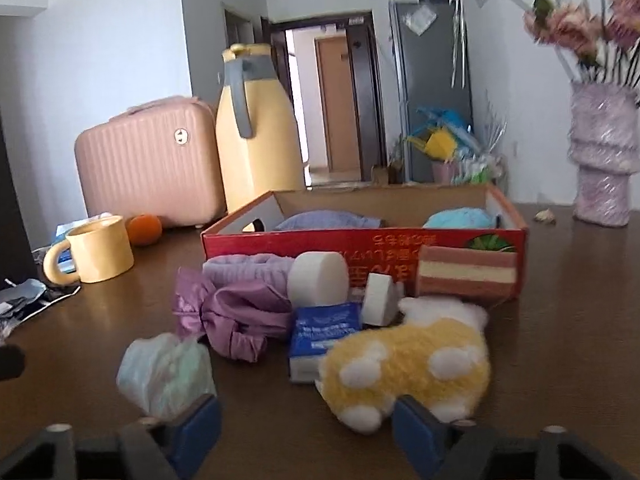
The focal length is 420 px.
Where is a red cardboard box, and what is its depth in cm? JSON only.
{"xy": [389, 250], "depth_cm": 38.7}
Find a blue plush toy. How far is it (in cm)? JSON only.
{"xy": [457, 217], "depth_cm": 51.4}
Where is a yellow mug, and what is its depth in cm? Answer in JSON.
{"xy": [99, 247], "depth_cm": 55.1}
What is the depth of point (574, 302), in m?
0.357
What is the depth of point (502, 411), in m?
0.245
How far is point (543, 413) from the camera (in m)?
0.234
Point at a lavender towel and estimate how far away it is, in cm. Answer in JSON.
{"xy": [236, 315], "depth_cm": 32.8}
